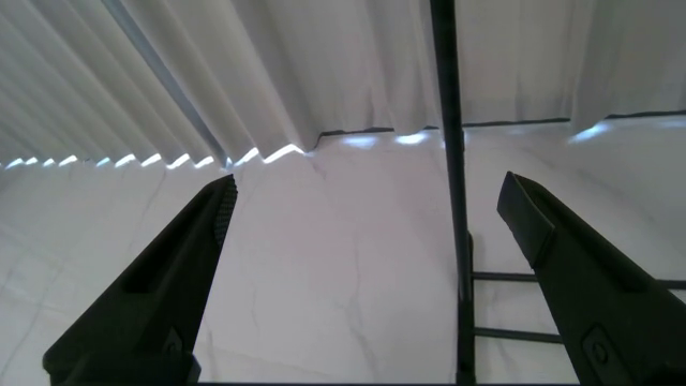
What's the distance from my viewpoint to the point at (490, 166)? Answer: 43.1 in
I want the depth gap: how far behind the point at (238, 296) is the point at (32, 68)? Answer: 17.7 in
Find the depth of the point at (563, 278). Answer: 7.3 in
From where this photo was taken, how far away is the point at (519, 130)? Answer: 45.6 in
